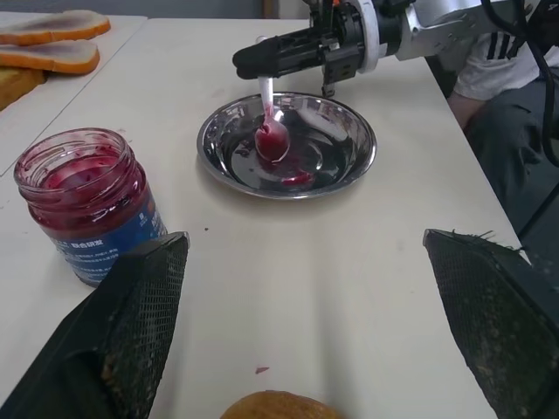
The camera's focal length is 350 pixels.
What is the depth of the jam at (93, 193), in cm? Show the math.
True span ≈ 5.4 cm
Opposite edges: (44, 231), (136, 161)
Apparent span = √((136 − 44)² + (231 − 161)²) = 116 px
Depth = focal length × true span ÷ apparent span = 350 × 5.4 ÷ 116 = 16.3 cm
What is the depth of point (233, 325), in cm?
19.2
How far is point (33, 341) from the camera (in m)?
0.19
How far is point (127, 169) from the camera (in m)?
0.17
